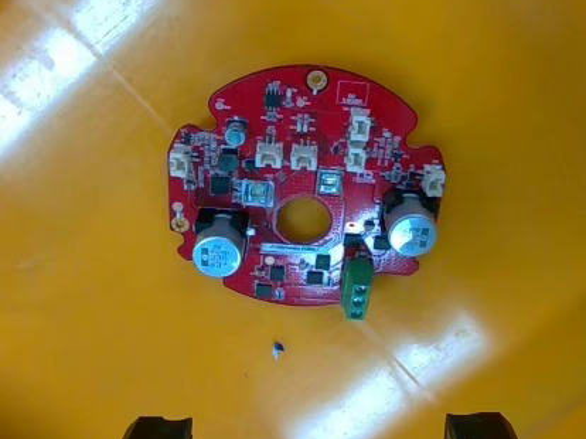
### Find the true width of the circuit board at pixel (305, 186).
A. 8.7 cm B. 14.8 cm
A.

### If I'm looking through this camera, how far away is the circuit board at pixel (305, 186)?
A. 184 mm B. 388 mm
A.

